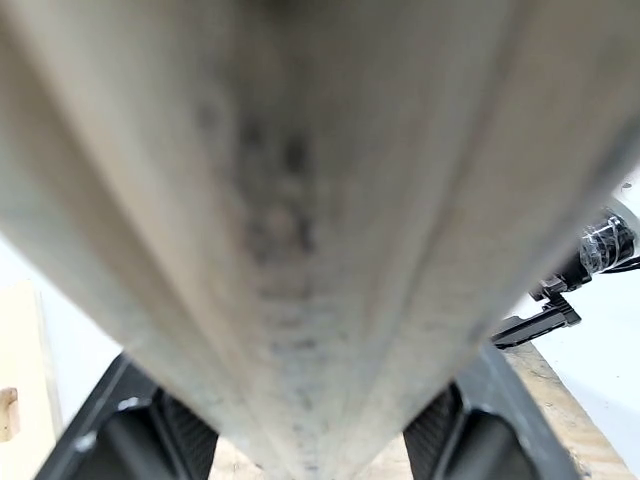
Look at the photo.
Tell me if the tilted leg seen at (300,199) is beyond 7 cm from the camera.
No.
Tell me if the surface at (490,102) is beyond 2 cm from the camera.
Yes.
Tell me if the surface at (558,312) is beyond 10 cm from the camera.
Yes.
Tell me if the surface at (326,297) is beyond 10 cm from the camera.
No.
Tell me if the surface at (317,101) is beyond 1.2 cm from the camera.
Yes.
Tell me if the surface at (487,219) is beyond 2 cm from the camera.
Yes.
